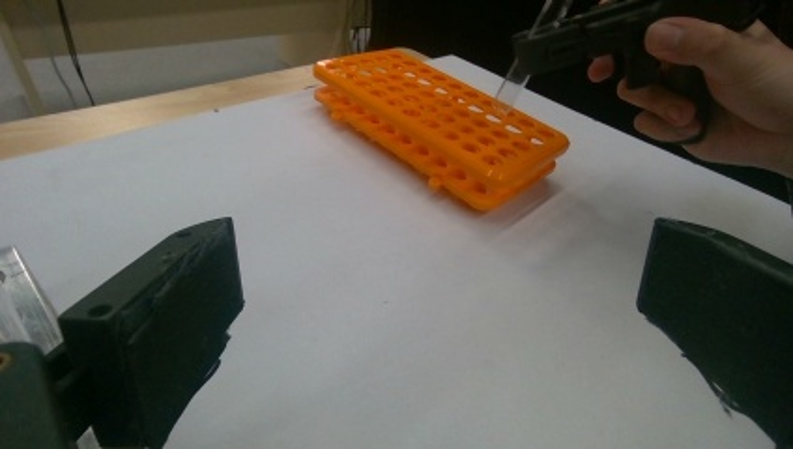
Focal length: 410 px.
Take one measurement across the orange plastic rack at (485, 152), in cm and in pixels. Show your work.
Real size: about 24.8 cm
Edge pixels: (314, 67), (537, 181)
Size in the image = sqrt((537 - 314)^2 + (181 - 67)^2) = 250 px
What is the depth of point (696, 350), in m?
0.08
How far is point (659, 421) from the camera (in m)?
0.23
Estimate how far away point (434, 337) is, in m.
0.25
